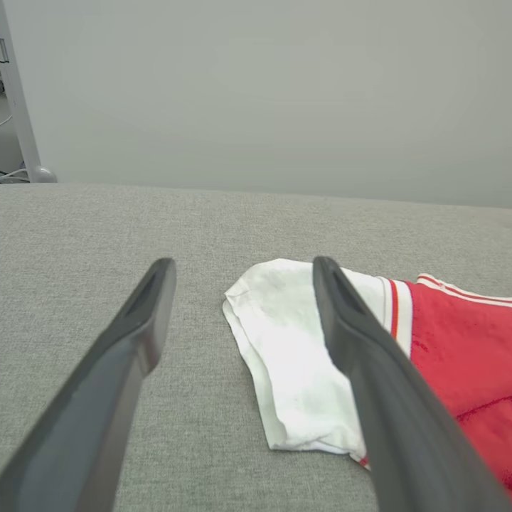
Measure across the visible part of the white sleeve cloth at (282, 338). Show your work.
Actual size ≈ 12.2 cm
Opposite edges: (259, 263), (318, 449)
Size in the image = √((318 - 259)² + (449 - 263)²) = 195 px
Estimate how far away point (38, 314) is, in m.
0.243
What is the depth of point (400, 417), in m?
0.061
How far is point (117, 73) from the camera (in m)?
0.537
